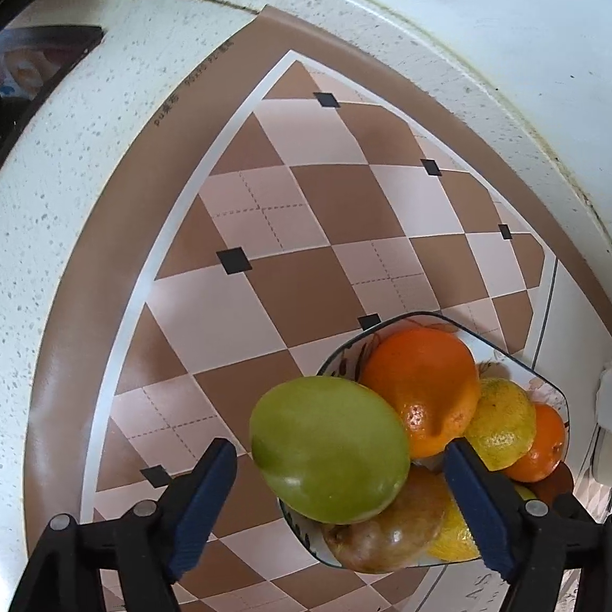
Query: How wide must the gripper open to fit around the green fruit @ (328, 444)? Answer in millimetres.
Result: 52 millimetres.
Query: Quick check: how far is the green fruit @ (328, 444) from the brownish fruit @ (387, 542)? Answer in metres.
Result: 0.065 metres.
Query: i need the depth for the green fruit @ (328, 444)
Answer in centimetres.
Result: 9.4 centimetres.
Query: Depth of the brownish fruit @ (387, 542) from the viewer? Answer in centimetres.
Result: 12.1 centimetres.
